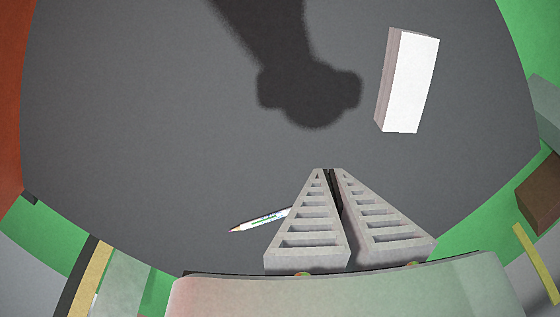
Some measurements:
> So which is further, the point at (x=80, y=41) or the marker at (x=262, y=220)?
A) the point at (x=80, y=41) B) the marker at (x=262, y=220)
B
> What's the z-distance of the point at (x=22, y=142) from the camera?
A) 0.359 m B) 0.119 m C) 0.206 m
A
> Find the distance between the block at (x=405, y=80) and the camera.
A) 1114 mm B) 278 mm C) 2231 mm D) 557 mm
B
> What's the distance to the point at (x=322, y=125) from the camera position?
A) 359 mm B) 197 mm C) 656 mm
A
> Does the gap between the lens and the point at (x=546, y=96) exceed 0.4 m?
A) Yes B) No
A
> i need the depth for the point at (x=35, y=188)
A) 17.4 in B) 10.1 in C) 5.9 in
A
